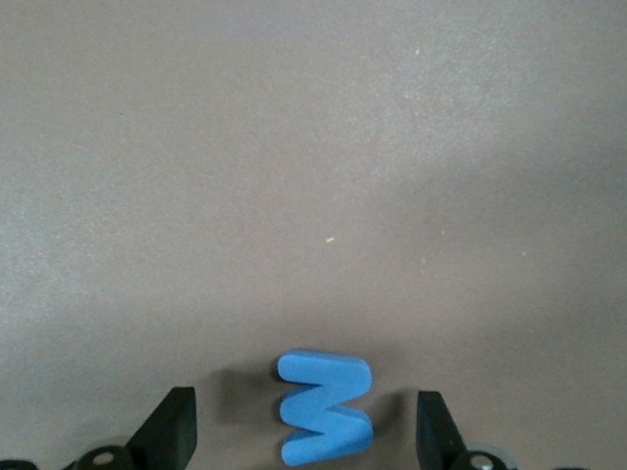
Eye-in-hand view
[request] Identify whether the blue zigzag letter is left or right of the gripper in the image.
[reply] Right
